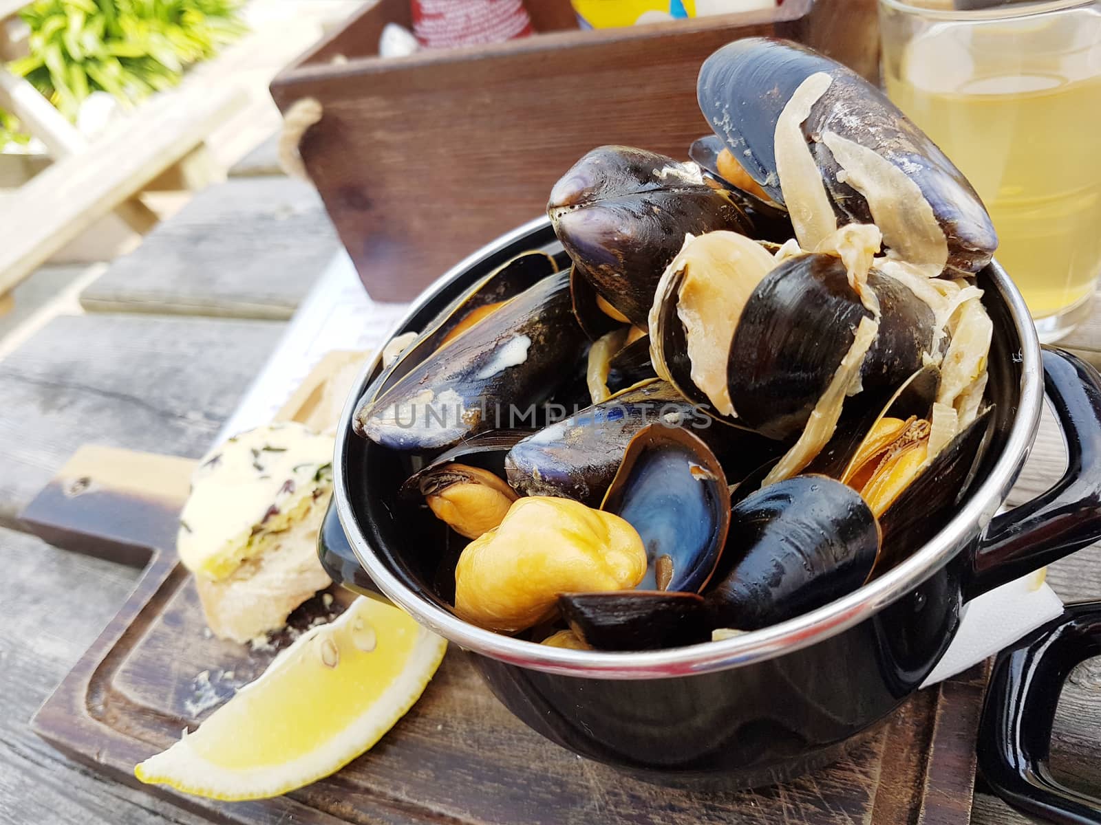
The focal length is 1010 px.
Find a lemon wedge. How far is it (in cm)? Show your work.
Pixel: (306, 709)
Endpoints: (143, 781), (434, 634)
Size in the image = sqrt((434 - 143)^2 + (781 - 634)^2) = 326 px
Actual size: about 7.0 cm
Distance = focal length * actual size / size in the image = 1010 * 7.0 / 326 = 21.7 cm
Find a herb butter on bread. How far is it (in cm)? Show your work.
Pixel: (258, 526)
Endpoints: (231, 638), (282, 425)
Size in the image = sqrt((282 - 231)^2 + (638 - 425)^2) = 219 px
Actual size: about 5.4 cm
Distance = focal length * actual size / size in the image = 1010 * 5.4 / 219 = 24.9 cm
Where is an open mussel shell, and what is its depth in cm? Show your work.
Pixel: (845, 150)
Endpoints: (708, 58), (992, 253)
Size in the image = sqrt((992 - 708)^2 + (253 - 58)^2) = 345 px
Actual size: about 6.2 cm
Distance = focal length * actual size / size in the image = 1010 * 6.2 / 345 = 18.2 cm
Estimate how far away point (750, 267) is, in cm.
16.3
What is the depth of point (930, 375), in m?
0.17
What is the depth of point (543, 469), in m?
0.17
